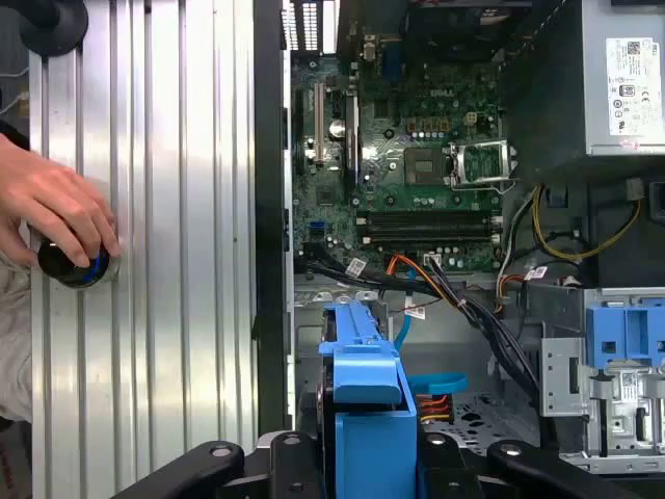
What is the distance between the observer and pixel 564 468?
0.328 feet

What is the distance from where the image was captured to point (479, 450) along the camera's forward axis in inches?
13.86

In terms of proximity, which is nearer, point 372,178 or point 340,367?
point 340,367

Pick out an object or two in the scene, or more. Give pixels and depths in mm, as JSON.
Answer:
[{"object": "small round knob", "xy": [77, 269], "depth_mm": 425}]

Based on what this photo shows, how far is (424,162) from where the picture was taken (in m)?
0.461

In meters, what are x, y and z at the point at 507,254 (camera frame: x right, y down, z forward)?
(0.196, 0.000, 0.454)

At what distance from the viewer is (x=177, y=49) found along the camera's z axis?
1.566 ft

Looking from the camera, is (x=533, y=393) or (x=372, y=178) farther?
(x=372, y=178)

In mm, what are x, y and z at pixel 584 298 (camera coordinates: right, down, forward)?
(198, 35, 317)

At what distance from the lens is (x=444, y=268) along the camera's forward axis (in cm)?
45.7

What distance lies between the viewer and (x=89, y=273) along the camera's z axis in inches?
17.29

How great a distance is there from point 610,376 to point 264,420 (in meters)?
0.266

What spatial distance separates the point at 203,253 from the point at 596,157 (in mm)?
397

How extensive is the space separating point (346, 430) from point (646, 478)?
0.339 metres

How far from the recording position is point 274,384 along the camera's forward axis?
11.76 inches

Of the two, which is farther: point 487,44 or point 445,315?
point 445,315

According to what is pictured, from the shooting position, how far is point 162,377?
1.549ft

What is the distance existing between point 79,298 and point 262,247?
0.993 feet
